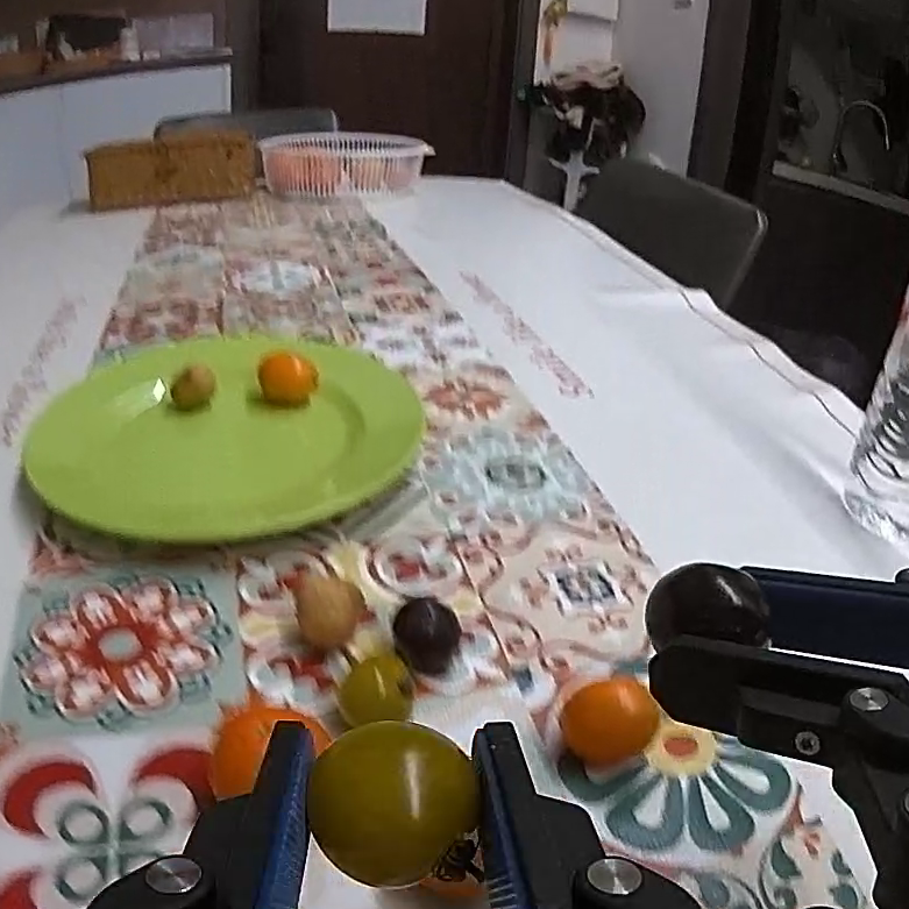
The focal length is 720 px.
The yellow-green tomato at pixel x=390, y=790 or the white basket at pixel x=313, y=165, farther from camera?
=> That's the white basket.
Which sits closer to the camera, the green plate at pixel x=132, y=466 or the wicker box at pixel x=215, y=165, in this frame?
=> The green plate is closest.
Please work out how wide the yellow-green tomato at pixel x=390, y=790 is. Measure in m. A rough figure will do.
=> It measures about 0.03 m.
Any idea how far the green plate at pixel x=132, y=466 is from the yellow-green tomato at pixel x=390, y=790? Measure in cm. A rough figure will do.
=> Just about 31 cm.
